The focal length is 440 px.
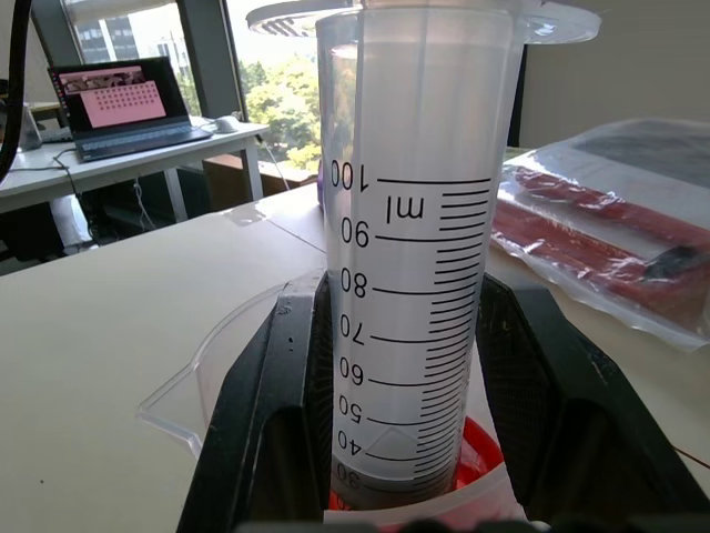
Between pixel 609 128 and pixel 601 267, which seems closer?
pixel 601 267

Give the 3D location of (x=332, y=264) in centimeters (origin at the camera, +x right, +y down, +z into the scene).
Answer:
(-0.3, 0.0, 9.0)

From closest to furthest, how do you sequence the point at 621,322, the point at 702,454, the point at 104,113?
the point at 702,454 → the point at 621,322 → the point at 104,113

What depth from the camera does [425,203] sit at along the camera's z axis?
7.4 centimetres

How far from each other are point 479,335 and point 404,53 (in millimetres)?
57

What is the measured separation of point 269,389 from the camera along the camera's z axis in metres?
0.062

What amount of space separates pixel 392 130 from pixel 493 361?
1.84 inches

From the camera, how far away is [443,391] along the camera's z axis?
0.302ft

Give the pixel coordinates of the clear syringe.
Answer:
(413, 279)

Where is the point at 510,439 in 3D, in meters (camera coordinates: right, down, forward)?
(0.028, 0.029, 0.074)

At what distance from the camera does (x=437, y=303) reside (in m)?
0.082

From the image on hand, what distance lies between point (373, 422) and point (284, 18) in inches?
3.19

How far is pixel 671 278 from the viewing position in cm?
29.1

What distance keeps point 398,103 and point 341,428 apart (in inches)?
2.75

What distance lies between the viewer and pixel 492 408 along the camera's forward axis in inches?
3.37

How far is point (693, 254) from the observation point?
0.938ft

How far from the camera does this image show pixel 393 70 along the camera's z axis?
0.069 m

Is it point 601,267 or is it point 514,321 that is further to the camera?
point 601,267
